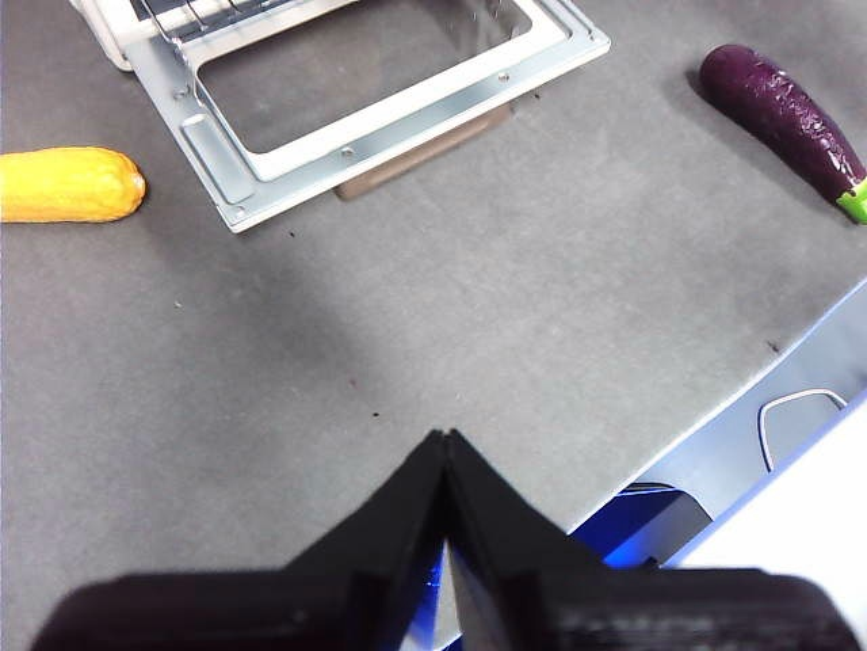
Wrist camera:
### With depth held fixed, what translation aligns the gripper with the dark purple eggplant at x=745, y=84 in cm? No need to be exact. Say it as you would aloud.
twenty-two centimetres right, then eight centimetres up

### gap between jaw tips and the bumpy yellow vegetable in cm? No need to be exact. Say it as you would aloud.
thirty-five centimetres

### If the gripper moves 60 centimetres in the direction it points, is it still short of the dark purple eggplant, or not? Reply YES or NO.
NO

